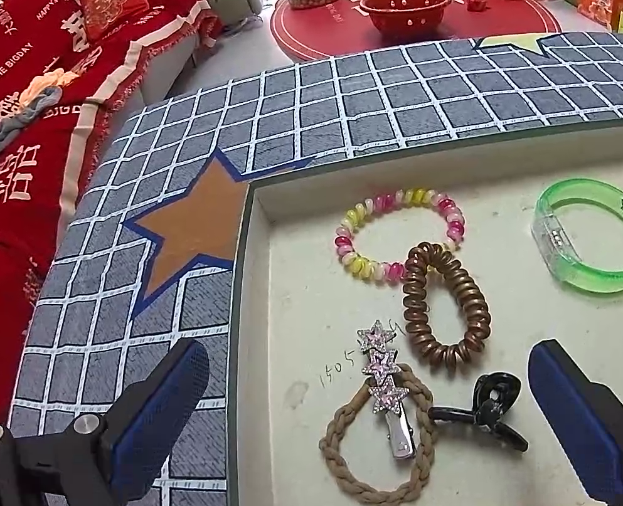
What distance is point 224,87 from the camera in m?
0.406

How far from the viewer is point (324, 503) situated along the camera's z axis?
0.461 feet

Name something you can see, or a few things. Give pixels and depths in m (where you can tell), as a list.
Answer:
- red round table (322, 29): 0.786 m
- pink-yellow bead bracelet (402, 204)
- braided tan hair tie (356, 486)
- star hair clip (389, 392): 0.152 m
- green bangle (590, 235)
- checked cloth (427, 97): 0.301 m

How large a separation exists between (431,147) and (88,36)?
2.150 m

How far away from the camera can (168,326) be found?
0.222 meters

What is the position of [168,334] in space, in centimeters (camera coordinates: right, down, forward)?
(-8.7, 4.9, 21.8)

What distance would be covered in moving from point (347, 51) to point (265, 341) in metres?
0.648

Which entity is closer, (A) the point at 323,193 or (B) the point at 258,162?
(A) the point at 323,193

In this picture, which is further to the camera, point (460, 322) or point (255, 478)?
point (460, 322)

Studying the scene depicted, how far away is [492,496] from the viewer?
0.121 meters

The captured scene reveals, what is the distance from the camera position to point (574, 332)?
0.491 ft

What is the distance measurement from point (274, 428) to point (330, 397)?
0.031 meters

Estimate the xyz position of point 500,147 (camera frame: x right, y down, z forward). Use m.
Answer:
(0.111, -0.063, 0.203)

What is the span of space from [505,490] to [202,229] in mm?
238

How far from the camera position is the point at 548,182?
20.8 centimetres

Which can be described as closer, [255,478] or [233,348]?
[255,478]

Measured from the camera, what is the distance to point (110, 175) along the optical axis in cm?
35.3

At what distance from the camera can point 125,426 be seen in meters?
0.073
